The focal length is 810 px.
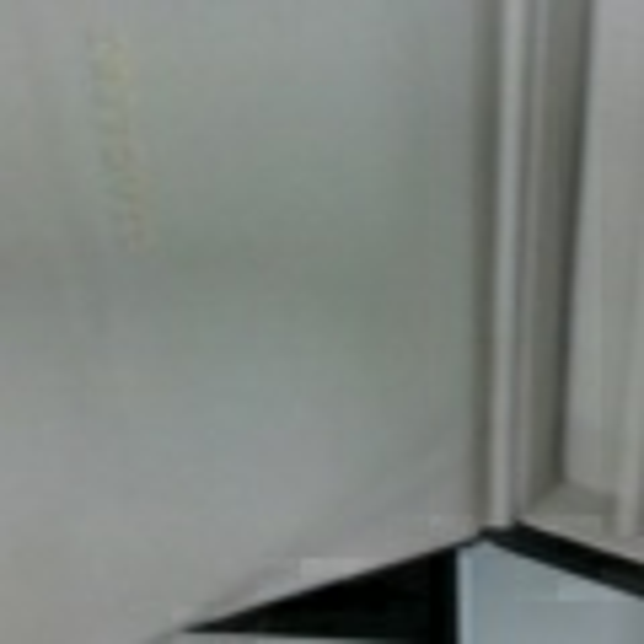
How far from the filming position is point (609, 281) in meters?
0.348

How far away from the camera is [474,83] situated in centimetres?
29.9

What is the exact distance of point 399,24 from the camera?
0.269 m

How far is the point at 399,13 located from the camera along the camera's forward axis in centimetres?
26.8

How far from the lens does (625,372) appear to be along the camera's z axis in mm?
346
